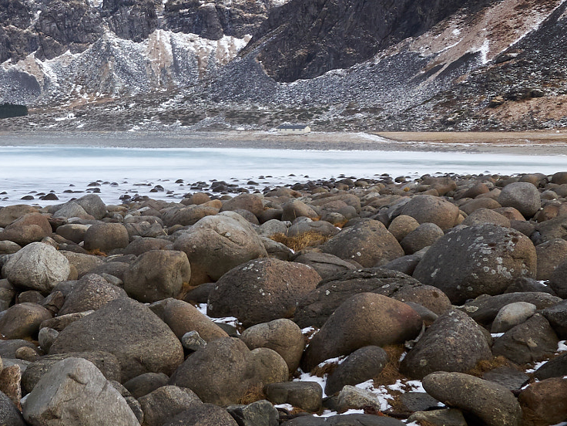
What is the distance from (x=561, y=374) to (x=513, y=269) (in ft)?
6.74

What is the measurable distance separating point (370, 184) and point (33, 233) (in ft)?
48.3

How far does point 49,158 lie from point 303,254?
116ft

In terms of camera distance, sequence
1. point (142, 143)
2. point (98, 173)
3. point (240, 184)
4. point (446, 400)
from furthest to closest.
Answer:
1. point (142, 143)
2. point (98, 173)
3. point (240, 184)
4. point (446, 400)

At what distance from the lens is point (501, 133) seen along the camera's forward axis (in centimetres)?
6450

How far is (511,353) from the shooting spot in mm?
5503

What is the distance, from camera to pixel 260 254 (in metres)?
8.12

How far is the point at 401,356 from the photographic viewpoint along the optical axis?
5.57 metres

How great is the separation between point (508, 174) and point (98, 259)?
22.1 meters

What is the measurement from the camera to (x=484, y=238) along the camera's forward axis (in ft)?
23.4

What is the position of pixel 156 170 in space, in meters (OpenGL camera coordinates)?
(-6.29, 2.07, -31.76)

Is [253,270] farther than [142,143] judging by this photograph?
No

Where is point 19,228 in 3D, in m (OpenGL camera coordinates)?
(-4.18, -0.26, -9.90)

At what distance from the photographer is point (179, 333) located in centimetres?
581

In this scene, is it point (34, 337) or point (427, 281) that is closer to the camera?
point (34, 337)

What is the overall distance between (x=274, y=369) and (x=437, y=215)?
5.61 m

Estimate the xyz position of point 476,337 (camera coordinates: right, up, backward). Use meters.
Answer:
(1.29, -0.89, -5.49)

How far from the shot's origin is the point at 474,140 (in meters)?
55.9

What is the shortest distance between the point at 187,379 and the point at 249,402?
48cm

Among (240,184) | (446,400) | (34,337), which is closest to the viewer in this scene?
(446,400)

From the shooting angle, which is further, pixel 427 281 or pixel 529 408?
pixel 427 281

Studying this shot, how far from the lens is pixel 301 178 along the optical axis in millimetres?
26937

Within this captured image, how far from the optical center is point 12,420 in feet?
13.2
